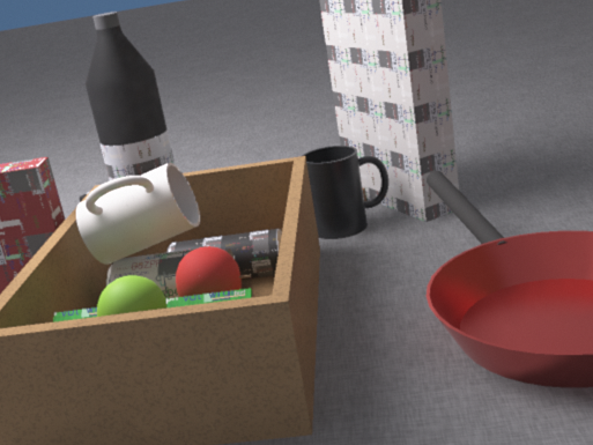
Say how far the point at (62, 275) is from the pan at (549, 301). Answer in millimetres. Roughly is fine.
481mm
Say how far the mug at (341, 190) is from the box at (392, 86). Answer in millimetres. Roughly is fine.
143mm
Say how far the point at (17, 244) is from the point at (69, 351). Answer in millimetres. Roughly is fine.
306mm
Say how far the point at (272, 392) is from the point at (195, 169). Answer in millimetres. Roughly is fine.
836mm
